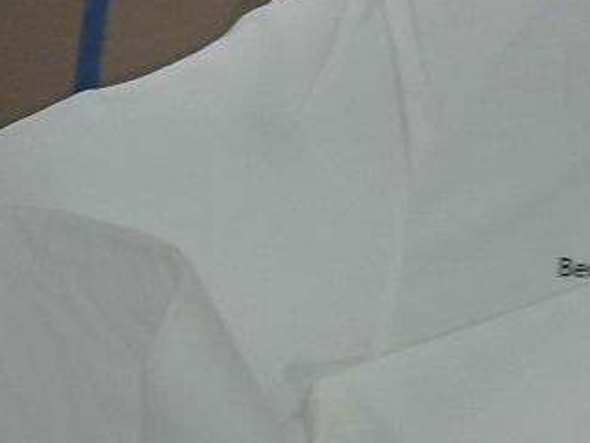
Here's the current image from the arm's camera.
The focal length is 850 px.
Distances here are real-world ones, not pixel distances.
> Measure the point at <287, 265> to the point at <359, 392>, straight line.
Approx. 5.7 cm.
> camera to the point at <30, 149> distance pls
Approx. 33.4 cm.
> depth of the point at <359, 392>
Approx. 33.0 cm.
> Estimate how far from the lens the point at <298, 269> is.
Approx. 34.0 cm.
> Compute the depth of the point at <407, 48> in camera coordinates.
Approx. 34.8 cm.
